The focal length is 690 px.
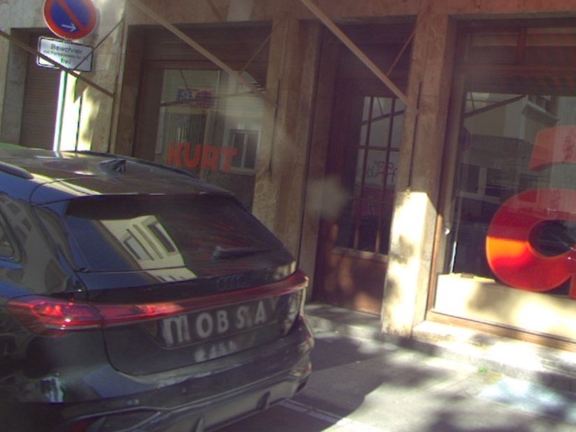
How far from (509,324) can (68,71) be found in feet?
19.6

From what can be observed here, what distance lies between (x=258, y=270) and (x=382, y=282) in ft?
11.6

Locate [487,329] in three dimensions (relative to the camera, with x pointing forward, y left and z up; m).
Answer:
(5.70, -1.69, -0.93)

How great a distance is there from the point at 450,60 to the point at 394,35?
0.78 meters

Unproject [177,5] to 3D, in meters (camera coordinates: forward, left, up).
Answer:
(8.00, 1.20, 2.26)

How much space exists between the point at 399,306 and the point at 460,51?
7.33ft

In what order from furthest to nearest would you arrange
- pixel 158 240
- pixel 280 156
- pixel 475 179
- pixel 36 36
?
pixel 475 179
pixel 36 36
pixel 280 156
pixel 158 240

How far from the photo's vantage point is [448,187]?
6.11m

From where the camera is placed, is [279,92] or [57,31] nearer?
[279,92]

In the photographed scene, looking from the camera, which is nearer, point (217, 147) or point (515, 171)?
point (217, 147)

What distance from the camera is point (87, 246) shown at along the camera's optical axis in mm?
3119

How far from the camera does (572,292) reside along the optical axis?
5.72 metres

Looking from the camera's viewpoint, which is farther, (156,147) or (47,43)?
(47,43)

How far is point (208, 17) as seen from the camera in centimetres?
767

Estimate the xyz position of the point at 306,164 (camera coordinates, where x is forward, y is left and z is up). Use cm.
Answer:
(700, -20, 50)

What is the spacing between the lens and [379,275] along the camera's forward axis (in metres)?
6.90

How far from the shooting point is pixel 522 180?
35.2ft

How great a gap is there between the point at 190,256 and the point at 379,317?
3.93m

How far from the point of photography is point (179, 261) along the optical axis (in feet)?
10.7

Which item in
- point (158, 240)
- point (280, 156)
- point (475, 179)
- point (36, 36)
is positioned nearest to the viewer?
point (158, 240)

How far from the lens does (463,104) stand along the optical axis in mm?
6250

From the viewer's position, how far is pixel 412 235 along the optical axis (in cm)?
592

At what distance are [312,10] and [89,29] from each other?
4.89 meters
